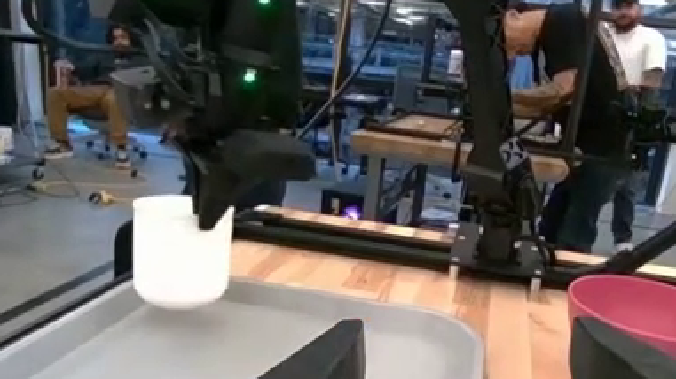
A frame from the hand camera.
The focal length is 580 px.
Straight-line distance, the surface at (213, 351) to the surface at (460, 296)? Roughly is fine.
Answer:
They're about 30 cm apart.
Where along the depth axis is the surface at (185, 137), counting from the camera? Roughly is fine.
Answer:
Close to 47 cm.
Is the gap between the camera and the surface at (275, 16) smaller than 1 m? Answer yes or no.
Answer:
Yes
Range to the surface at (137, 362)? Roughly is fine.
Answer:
That's 48 cm.
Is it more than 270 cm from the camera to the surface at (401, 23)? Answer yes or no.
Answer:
Yes
